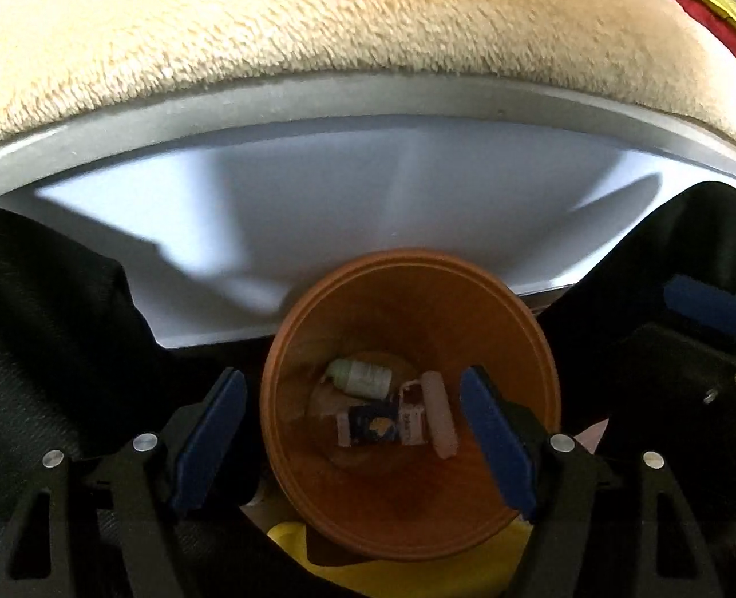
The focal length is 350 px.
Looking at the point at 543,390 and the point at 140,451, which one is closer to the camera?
the point at 140,451

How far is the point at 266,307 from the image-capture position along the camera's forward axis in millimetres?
349

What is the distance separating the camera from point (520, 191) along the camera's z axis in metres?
0.224

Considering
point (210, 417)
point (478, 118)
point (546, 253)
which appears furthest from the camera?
point (546, 253)

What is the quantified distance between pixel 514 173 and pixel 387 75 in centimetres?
13.8

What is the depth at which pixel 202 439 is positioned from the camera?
8.0 cm

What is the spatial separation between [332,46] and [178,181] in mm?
111

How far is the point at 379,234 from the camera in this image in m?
0.249

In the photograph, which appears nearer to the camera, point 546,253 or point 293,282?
point 293,282

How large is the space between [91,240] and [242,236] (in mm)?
104

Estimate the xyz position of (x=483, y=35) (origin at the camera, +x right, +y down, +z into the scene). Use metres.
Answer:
(0.036, -0.079, 0.080)

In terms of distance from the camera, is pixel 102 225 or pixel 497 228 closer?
pixel 102 225

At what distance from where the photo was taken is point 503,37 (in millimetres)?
80

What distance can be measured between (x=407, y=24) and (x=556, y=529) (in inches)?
4.81

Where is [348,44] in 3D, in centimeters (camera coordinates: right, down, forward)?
(-0.5, -6.8, 7.7)

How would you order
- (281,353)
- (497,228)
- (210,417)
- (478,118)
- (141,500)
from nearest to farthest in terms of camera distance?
(141,500) < (210,417) < (478,118) < (281,353) < (497,228)

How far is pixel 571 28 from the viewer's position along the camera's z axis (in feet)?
0.254

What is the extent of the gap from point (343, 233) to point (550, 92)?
0.530ft

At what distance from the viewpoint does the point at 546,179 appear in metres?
0.211

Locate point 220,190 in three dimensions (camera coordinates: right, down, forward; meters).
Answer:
(-0.077, -0.056, 0.165)

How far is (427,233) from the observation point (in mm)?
261

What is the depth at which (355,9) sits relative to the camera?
68 millimetres

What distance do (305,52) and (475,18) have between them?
0.050 meters
